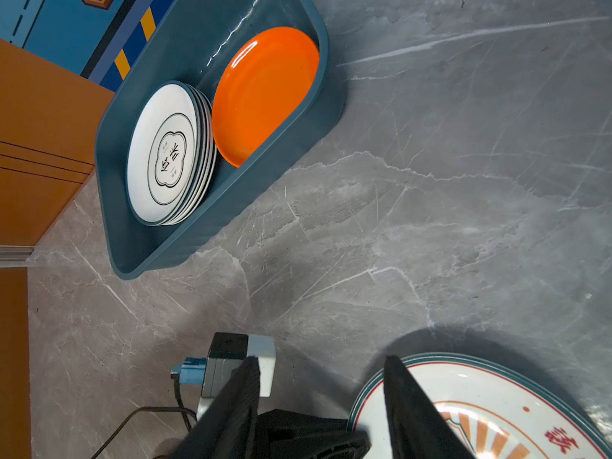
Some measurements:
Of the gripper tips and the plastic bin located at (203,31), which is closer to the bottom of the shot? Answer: the gripper tips
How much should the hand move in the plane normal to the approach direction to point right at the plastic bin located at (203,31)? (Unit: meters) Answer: 0.146 meters to the left, 0.144 meters up
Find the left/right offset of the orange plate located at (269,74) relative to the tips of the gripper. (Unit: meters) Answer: 0.055 meters to the left
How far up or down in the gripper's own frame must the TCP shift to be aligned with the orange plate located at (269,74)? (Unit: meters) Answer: 0.097 meters up
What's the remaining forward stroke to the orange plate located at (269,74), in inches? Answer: 10.8 inches
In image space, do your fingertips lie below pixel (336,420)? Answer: no
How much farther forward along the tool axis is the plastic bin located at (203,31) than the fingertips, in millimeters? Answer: 339 millimeters
